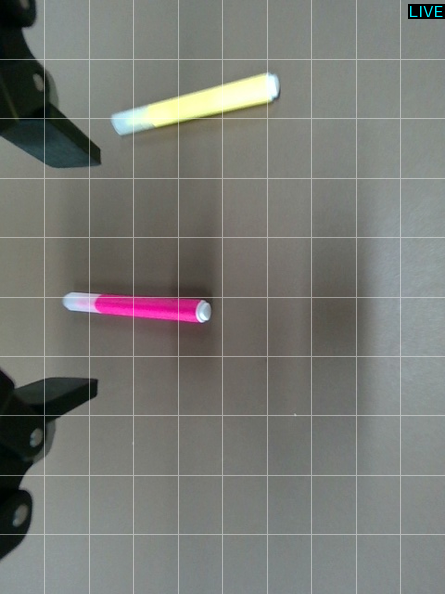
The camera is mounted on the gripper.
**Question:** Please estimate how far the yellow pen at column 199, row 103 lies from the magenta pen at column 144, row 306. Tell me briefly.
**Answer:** Looks like 15.2cm.

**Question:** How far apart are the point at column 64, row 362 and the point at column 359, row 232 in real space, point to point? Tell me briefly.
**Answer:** About 26.1cm.

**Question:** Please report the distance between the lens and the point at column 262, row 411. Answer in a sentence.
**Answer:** I'd say 23.9cm.

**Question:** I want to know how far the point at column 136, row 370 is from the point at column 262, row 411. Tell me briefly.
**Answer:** ~10.6cm

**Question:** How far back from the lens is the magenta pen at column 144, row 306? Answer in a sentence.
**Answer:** The camera is 26.7cm from the magenta pen at column 144, row 306.

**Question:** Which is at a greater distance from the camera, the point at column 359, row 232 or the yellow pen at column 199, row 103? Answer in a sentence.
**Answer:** The yellow pen at column 199, row 103 is the more distant one.

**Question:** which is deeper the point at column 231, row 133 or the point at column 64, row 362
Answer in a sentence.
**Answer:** The point at column 64, row 362, it's more distant.

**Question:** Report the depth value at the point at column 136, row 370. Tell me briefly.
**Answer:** About 28.3cm.

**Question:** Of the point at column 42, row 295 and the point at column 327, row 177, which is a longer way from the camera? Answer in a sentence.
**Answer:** The point at column 42, row 295 is further away.

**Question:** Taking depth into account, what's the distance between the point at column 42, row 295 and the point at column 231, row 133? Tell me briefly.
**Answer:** Best guess: 22.0cm.

